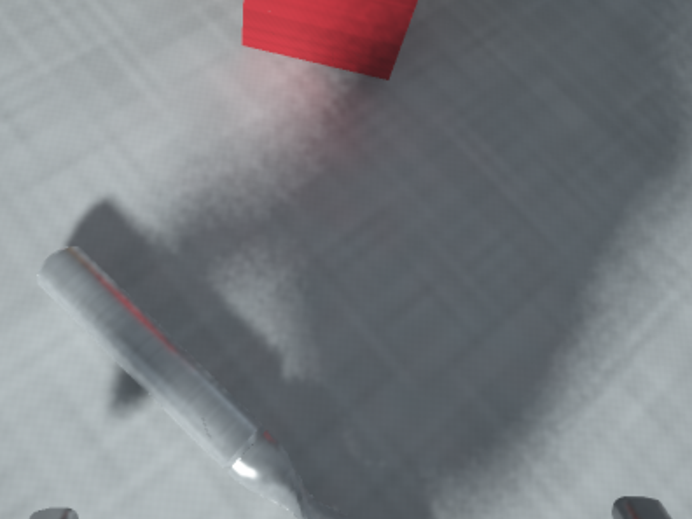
> The surface at (678,93) or the surface at (20,247): which one is nearer the camera?
The surface at (20,247)
> what depth is the surface at (280,16) at
Use millimetres.
142 mm
> How far does the cube at (332,0) lie from the point of view of this shot, in millimetres?
135 mm
> closest to cam between the surface at (83,83) and the surface at (582,14)?
The surface at (83,83)
